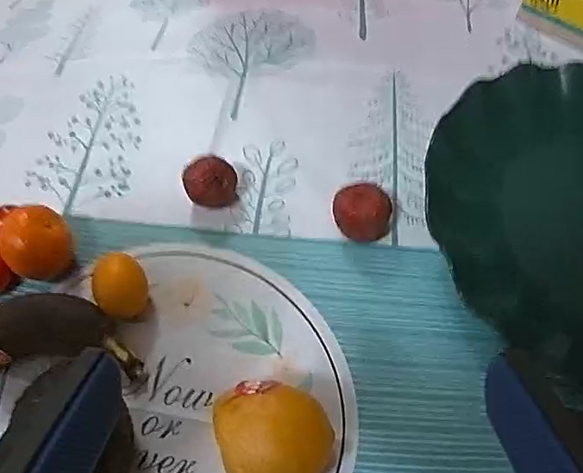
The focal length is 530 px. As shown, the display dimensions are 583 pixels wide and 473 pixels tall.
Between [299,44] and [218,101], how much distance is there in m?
0.083

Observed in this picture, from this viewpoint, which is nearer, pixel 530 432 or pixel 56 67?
pixel 530 432

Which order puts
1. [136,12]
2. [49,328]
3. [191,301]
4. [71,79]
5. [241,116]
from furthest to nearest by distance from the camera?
1. [136,12]
2. [71,79]
3. [241,116]
4. [191,301]
5. [49,328]

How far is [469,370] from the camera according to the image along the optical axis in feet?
0.832

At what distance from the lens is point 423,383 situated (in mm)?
252

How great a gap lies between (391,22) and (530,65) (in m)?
0.125

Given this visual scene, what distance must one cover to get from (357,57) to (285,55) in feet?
0.179

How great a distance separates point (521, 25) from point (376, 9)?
12.5cm

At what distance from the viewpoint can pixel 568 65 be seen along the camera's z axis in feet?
1.059

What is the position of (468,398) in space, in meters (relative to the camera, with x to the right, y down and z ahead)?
(0.088, 0.082, 0.246)

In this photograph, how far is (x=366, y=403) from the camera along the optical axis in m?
0.249

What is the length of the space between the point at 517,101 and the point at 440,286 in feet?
0.471

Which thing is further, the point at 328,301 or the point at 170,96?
the point at 170,96

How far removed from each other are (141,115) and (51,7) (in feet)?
0.702

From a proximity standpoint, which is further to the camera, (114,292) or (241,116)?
(241,116)

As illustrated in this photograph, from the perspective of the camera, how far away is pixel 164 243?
0.304 m

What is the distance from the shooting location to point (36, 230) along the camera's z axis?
27.1 centimetres

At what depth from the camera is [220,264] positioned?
0.295 metres

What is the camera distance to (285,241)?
0.299 m

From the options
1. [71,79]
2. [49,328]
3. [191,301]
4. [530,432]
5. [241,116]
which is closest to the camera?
[530,432]

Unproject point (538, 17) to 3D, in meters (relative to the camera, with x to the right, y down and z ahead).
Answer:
(0.204, -0.179, 0.374)

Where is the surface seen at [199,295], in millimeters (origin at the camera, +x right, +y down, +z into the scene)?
(-50, 33, 285)

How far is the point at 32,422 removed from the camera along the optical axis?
0.289ft
